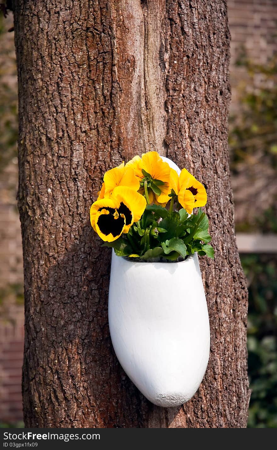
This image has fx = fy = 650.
The distance between the lens and the spot at pixel (71, 125) is 80.2 cm.
In this image, the depth of the yellow pansy flower at (116, 213) is roughly 71.9 cm.
From where the picture was taken, the clog planter at (157, 276) is about 72.1 cm away.
The distance from the camera to the spot at pixel (160, 137) is 81.4 cm.
The depth of the spot at pixel (94, 277) is 79.6 cm.
